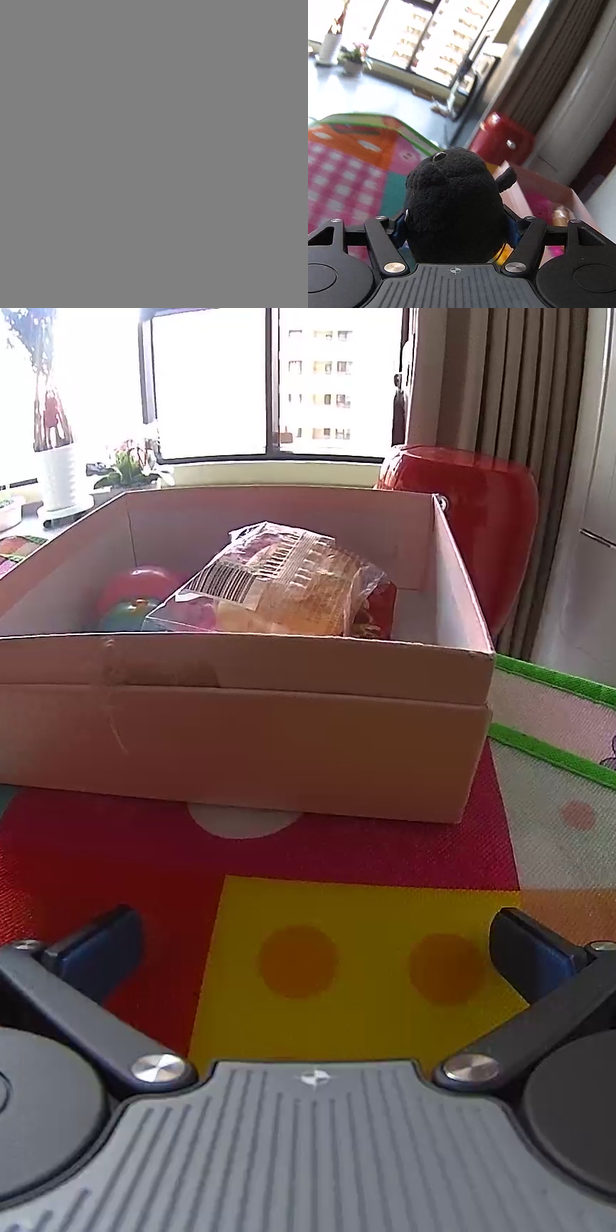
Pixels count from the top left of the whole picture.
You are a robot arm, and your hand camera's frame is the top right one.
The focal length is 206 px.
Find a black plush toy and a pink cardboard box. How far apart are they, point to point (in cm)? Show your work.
Black plush toy: at (451, 205), depth ≈ 10.2 cm
Pink cardboard box: at (542, 189), depth ≈ 37.9 cm
Difference in the image plane ≈ 18.0 cm
Depth difference = 37.9 - 10.2 = 27.7 cm
Total distance = sqrt(difference in the image plane^2 + depth difference^2) = sqrt(18.0^2 + 27.7^2) = 33.0 cm
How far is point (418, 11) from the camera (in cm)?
222.1
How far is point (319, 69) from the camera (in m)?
1.90
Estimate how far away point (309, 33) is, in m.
2.06
